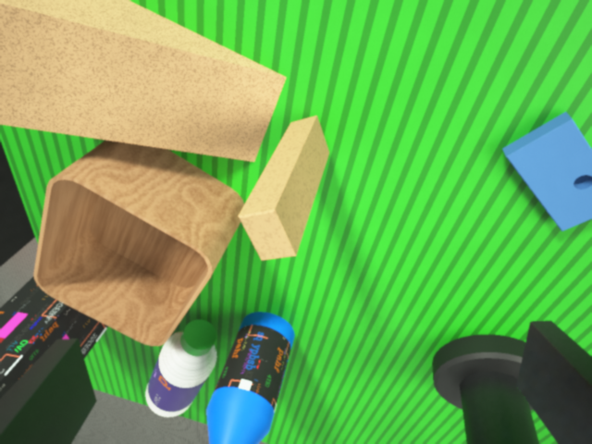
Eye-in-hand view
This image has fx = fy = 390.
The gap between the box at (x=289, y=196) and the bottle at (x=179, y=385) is 19.7 cm.
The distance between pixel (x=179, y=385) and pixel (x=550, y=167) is 34.4 cm.
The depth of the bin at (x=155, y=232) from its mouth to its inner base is 6.2 cm.
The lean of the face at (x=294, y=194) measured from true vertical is 0°.
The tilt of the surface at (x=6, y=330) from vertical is 0°.
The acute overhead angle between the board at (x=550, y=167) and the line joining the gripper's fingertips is 47°.
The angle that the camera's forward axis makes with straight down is 39°.
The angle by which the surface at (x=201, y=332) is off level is 90°.
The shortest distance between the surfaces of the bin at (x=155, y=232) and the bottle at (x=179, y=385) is 2.4 cm.
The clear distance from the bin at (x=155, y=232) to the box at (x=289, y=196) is 6.0 cm.
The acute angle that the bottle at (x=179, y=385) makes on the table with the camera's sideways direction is 66°.
